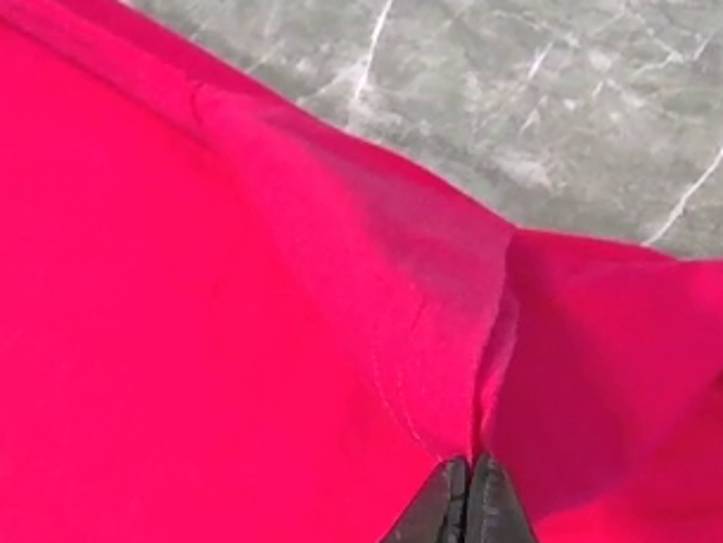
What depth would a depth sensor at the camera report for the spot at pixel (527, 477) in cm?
20.4
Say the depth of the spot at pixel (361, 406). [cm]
33.5
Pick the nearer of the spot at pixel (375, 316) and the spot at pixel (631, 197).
spot at pixel (375, 316)
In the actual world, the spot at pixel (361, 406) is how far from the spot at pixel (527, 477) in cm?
13.6
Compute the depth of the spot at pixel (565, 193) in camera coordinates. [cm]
33.2
